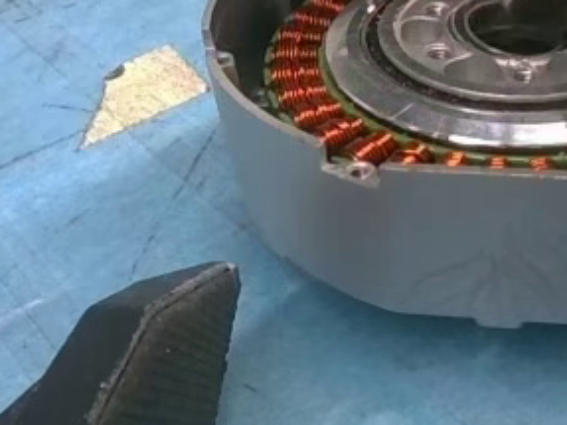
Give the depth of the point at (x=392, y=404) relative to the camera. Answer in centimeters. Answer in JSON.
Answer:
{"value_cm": 10.4}
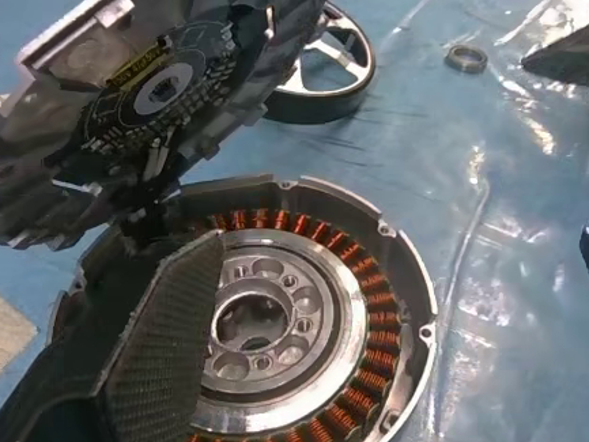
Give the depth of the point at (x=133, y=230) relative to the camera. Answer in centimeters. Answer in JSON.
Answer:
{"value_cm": 15.3}
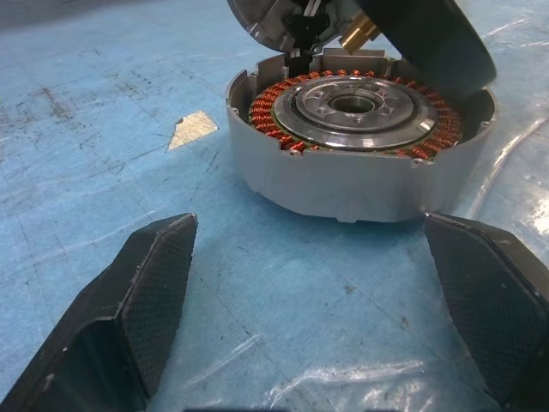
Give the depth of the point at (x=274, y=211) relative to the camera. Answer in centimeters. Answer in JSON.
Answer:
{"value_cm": 12.7}
